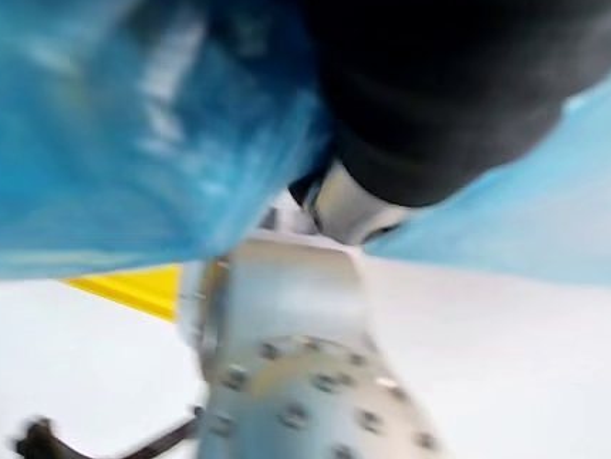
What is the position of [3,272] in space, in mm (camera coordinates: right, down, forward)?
(-79, 11, 107)

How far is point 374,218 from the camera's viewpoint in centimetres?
9.2

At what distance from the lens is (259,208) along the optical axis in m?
0.10

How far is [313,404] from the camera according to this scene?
9.2 centimetres

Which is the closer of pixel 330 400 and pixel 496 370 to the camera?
pixel 330 400

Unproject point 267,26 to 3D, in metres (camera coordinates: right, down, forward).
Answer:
(-0.007, -0.039, 0.080)

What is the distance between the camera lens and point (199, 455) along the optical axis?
0.307 ft

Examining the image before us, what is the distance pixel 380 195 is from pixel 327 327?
0.04 meters

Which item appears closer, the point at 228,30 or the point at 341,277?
the point at 228,30

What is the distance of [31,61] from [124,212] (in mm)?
36

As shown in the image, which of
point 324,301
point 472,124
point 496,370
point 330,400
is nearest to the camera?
point 472,124

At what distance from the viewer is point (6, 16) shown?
74 mm

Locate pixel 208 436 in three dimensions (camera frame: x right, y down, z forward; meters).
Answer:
(-0.021, 0.045, 0.095)

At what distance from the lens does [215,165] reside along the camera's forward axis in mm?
91

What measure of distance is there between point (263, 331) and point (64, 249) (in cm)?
5.4

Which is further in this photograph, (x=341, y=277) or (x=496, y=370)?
(x=496, y=370)

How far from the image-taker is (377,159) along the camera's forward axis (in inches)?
2.98

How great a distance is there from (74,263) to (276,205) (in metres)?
0.06

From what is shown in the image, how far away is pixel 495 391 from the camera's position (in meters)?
0.40

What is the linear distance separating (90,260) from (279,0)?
7.8 cm

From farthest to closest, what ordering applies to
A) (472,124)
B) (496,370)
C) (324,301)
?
(496,370)
(324,301)
(472,124)

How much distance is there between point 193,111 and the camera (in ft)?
0.28

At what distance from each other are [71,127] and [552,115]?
3.36 inches
